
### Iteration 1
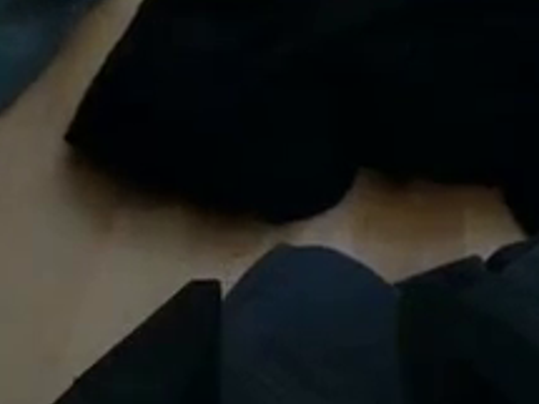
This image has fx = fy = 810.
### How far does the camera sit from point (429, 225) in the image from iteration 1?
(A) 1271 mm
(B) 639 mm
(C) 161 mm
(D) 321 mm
(D) 321 mm


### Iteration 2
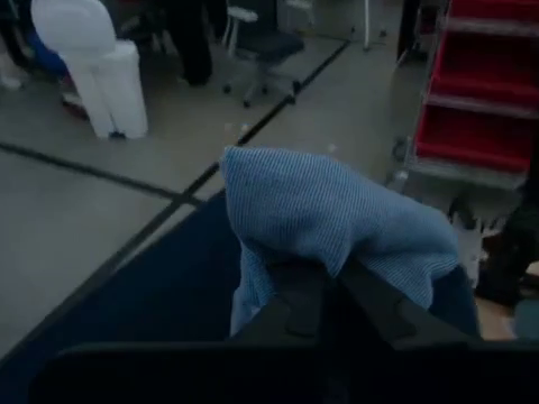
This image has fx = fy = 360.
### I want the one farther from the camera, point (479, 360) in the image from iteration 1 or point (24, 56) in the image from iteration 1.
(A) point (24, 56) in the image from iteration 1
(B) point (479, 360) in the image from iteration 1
(A) point (24, 56) in the image from iteration 1


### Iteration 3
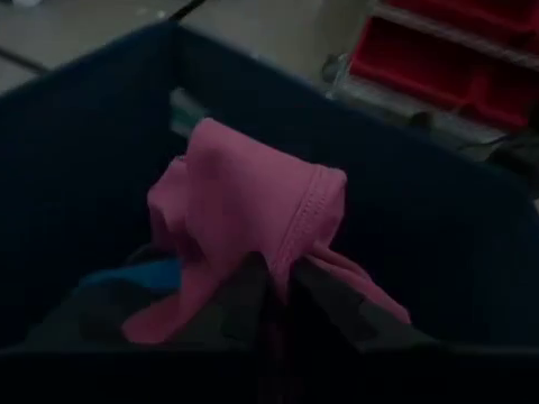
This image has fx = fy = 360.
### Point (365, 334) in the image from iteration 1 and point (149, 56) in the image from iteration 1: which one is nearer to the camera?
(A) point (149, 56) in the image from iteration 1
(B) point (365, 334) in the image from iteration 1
(B) point (365, 334) in the image from iteration 1

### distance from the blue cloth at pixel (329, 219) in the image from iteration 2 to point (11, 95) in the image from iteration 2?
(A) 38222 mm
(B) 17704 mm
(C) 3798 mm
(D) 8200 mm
(C) 3798 mm

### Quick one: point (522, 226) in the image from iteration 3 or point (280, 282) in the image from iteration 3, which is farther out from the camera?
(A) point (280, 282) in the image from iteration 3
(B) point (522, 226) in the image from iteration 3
(B) point (522, 226) in the image from iteration 3

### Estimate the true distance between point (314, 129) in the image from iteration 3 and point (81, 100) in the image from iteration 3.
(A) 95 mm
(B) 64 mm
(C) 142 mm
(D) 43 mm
(C) 142 mm

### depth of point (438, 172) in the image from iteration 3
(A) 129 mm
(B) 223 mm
(B) 223 mm

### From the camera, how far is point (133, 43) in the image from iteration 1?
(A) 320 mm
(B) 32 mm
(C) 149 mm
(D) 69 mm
(A) 320 mm

